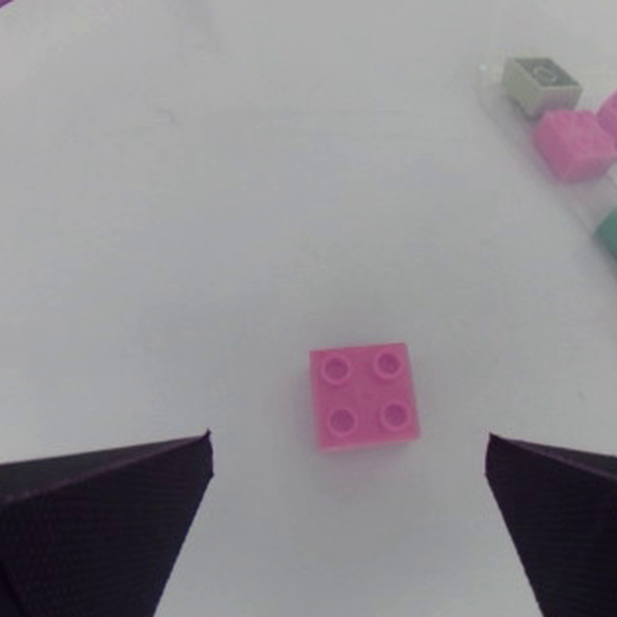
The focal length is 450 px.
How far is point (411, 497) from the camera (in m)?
0.15
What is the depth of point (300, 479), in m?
0.14
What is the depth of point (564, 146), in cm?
18.9
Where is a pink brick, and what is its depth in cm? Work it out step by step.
Pixel: (363, 395)
Opposite edges: (314, 402), (413, 389)
Span in pixels = sqrt((413 - 314)^2 + (402 - 389)^2) = 100 px
True span: about 3.1 cm
Distance = focal length * true span / span in pixels = 450 * 3.1 / 100 = 13.9 cm
